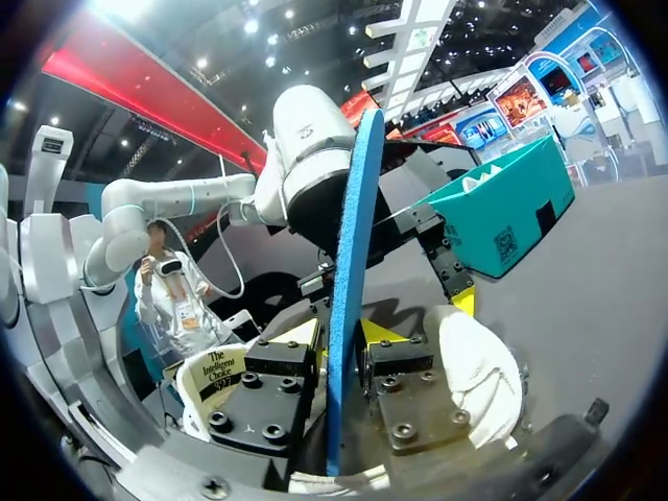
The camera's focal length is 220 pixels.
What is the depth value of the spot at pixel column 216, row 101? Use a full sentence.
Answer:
From the viewpoint of this photo, the spot at pixel column 216, row 101 is 417.1 cm away.
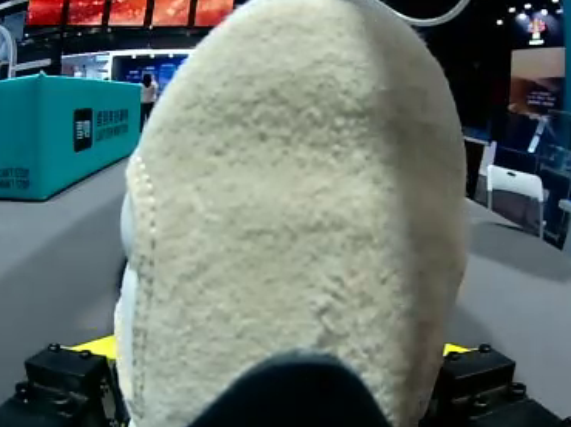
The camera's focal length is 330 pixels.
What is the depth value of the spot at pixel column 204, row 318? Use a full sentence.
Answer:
From the viewpoint of this photo, the spot at pixel column 204, row 318 is 5.2 cm away.
